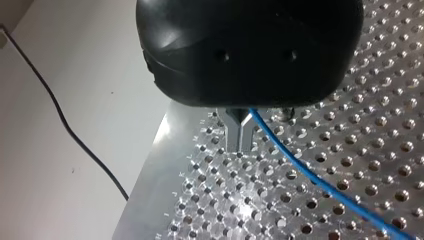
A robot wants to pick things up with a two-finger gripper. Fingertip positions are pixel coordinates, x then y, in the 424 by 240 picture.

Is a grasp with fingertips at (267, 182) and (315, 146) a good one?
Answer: Yes

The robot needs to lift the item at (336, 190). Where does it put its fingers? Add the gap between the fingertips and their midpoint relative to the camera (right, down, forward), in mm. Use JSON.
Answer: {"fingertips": [[263, 164], [376, 171]], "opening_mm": 68, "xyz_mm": [64, 24, 194]}

